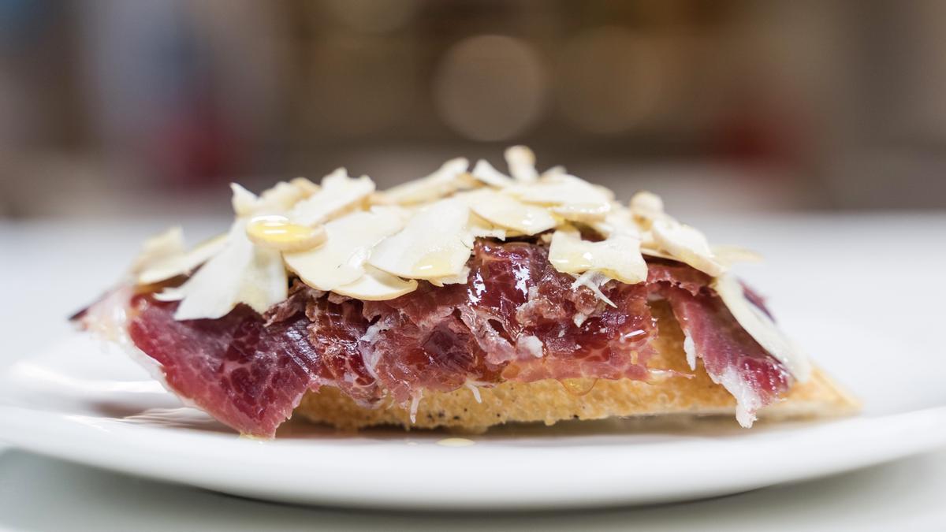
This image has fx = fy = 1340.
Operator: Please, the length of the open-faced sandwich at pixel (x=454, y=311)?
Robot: Around 0.105 m.
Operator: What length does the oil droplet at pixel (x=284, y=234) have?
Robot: Around 0.011 m.
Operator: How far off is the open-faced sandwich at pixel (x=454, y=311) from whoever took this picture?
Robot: Around 0.179 m.
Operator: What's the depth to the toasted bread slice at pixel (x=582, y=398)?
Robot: Around 0.184 m.
